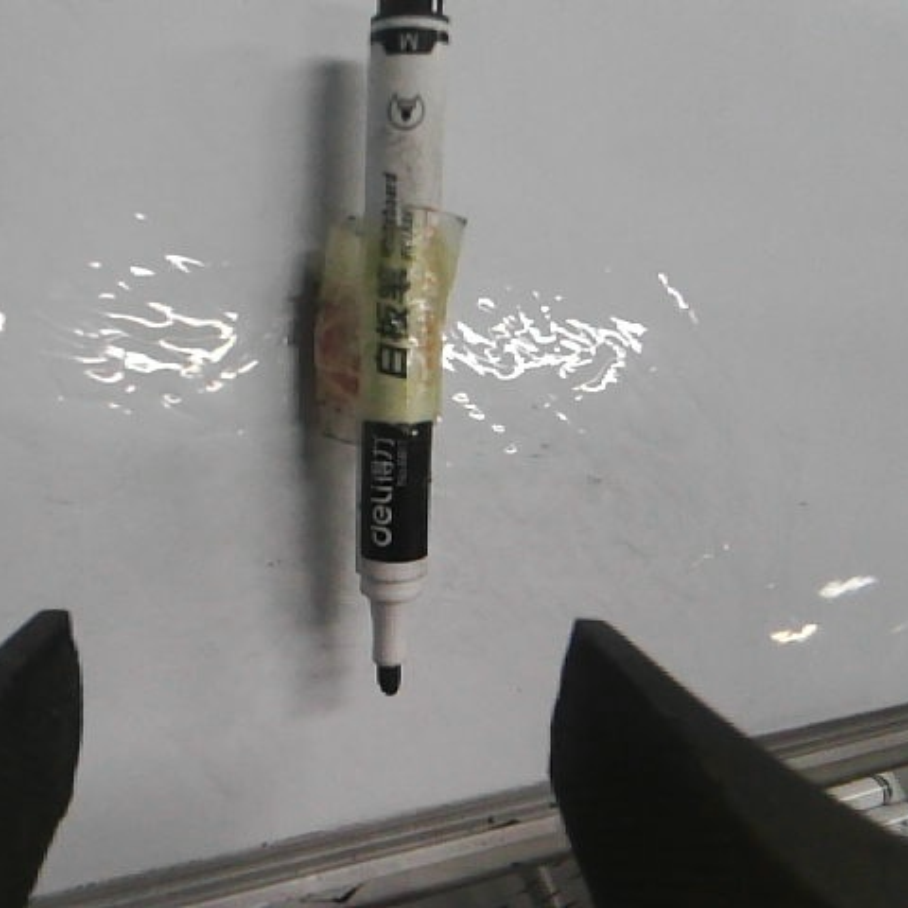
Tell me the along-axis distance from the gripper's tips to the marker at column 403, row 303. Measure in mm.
81
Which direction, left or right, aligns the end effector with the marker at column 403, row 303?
right
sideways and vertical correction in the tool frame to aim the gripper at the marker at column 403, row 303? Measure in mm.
right: 17, up: 28
